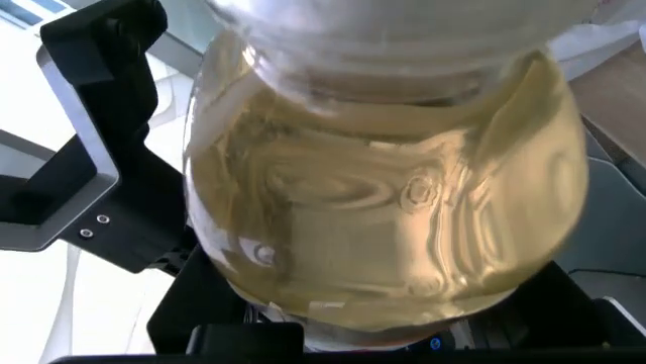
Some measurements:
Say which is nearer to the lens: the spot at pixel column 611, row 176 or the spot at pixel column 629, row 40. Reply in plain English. That would be the spot at pixel column 629, row 40.
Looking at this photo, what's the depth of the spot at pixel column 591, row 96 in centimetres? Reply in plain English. Estimated at 51 cm.
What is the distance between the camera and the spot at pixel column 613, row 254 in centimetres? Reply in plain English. Its depth is about 98 cm.
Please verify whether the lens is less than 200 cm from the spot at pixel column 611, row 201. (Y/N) Y.
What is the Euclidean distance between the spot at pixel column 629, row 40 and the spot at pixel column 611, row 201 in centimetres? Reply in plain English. Best guess: 79 cm.
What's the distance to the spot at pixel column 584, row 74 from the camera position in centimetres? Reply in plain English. Estimated at 54 cm.
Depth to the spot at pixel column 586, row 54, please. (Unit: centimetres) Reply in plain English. Approximately 52 cm.
